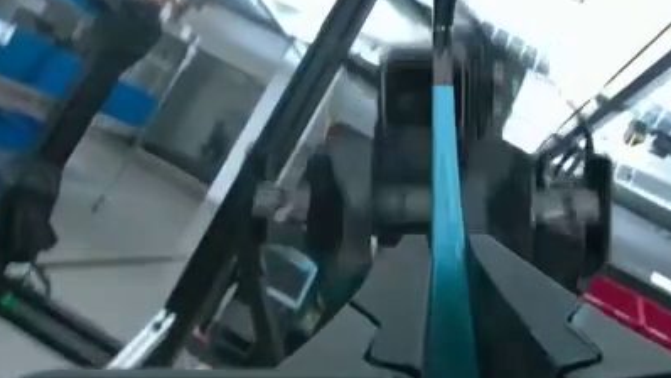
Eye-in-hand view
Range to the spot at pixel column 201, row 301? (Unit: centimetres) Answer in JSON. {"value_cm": 64.6}
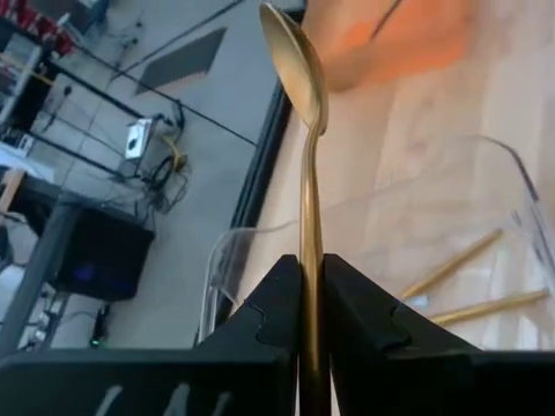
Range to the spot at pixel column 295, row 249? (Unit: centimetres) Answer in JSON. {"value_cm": 42.0}
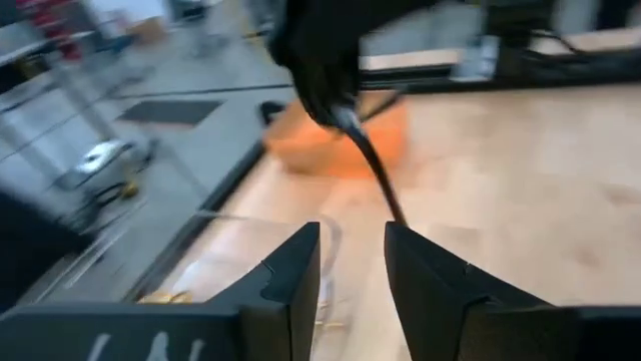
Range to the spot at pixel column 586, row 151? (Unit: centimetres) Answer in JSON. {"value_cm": 36.5}
